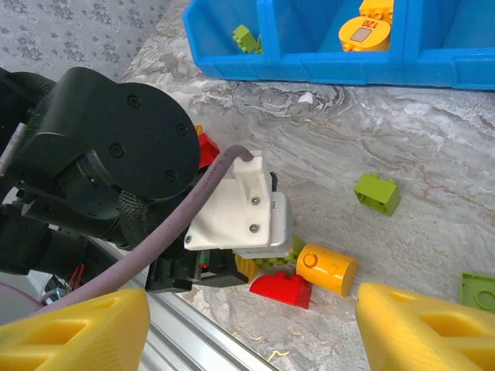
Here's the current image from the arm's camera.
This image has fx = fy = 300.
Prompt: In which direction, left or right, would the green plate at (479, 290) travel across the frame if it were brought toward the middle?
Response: Left

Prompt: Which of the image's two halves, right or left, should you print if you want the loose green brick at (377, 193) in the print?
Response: Right

